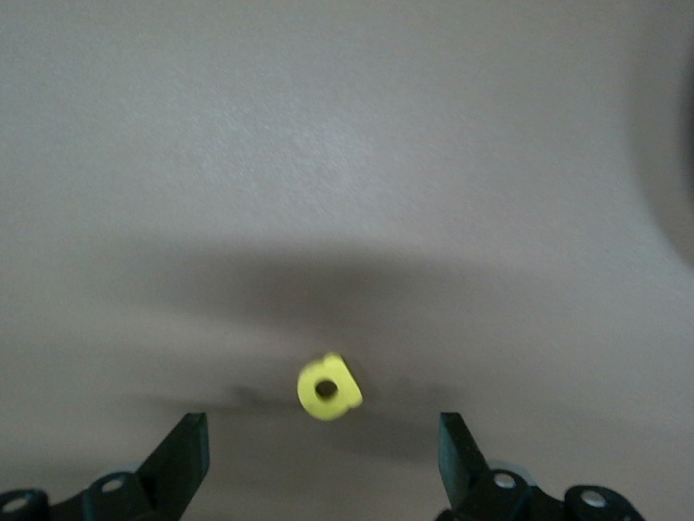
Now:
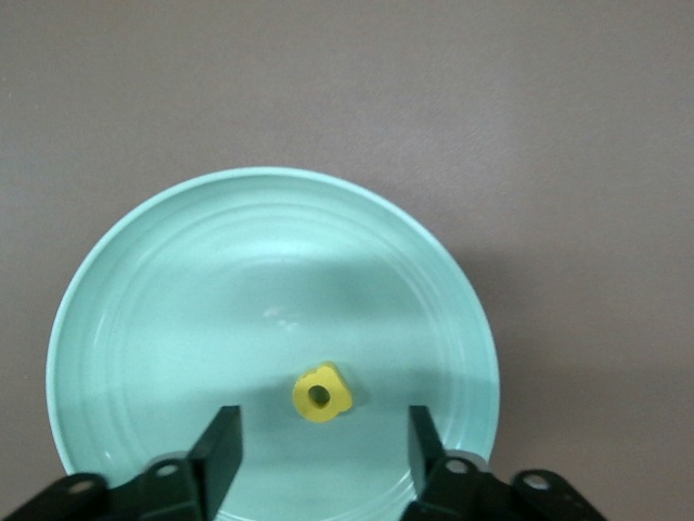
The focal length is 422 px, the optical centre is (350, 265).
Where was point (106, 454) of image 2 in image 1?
out of view
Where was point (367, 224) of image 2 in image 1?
out of view
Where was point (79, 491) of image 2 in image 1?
on the gripper
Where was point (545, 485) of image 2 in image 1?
on the gripper
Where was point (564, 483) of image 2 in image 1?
on the gripper
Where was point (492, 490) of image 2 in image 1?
on the gripper
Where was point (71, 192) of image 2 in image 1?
out of view
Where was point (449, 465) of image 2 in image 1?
on the gripper
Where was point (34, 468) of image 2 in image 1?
out of view
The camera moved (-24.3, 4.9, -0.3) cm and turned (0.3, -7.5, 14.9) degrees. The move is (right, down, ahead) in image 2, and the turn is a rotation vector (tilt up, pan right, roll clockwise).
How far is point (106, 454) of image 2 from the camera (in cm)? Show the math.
In image 1: out of view, so can't triangulate
Estimated depth: about 19.3 cm
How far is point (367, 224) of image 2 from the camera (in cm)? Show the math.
In image 1: out of view, so can't triangulate
Estimated depth: about 18.3 cm
